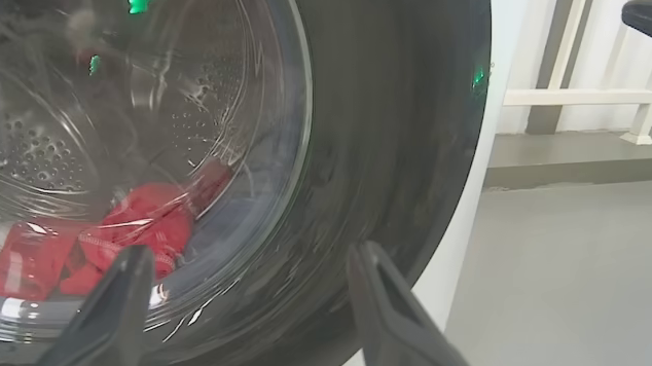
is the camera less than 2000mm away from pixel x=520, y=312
Yep.

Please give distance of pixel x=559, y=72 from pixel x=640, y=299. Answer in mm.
811mm.

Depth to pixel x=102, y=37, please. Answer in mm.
315mm.

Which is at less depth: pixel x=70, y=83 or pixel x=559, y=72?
Pixel x=70, y=83.

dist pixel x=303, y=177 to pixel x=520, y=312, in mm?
725mm.

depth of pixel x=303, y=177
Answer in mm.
331mm.

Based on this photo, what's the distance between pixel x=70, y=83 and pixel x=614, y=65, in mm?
1662mm.

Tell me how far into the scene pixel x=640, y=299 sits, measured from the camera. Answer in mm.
992mm.

